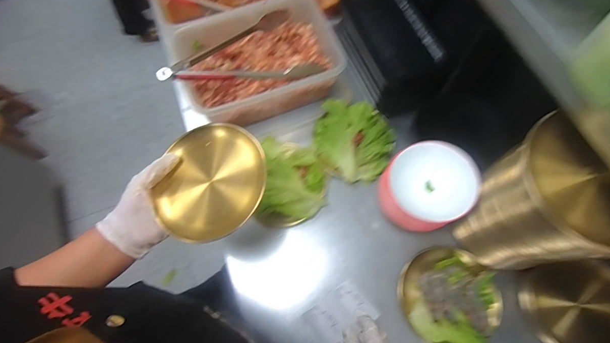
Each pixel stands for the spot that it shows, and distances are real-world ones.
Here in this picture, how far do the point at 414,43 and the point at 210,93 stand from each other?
412 mm

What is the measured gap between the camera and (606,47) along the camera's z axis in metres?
0.288

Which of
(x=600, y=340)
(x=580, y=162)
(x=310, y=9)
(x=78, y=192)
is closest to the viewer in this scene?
(x=580, y=162)

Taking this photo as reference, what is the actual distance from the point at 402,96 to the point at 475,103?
0.156m

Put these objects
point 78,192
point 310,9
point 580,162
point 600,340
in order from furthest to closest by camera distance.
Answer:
point 78,192, point 310,9, point 600,340, point 580,162

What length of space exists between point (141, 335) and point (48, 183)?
1567 mm

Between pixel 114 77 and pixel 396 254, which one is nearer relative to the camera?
pixel 396 254

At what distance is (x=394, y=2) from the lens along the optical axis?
62.9 cm

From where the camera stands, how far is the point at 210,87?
629 millimetres

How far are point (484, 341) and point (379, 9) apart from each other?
0.622 meters

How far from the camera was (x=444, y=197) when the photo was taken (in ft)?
1.713

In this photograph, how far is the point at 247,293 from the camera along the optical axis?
1.839 feet

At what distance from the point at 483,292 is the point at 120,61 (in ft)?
6.377

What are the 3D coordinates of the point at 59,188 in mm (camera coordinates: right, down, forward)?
(-1162, 79, 1469)

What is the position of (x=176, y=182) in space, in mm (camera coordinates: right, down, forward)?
(-183, 16, 442)

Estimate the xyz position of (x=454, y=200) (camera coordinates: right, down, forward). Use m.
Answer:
(0.250, 0.048, 0.517)

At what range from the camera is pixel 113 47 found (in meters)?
1.716

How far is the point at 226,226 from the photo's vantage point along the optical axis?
39.3 centimetres

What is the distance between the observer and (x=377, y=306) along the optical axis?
0.529 m

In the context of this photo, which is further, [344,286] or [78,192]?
[78,192]

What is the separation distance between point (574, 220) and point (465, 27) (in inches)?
13.54

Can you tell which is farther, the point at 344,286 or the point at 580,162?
the point at 344,286

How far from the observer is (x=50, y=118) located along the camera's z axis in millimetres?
1668
